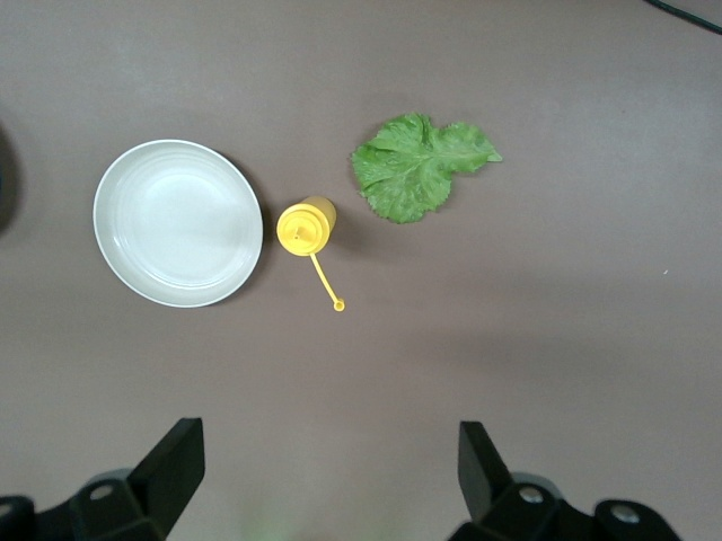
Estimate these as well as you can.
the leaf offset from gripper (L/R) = 6.1 cm right.
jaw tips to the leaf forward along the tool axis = 36.3 cm.
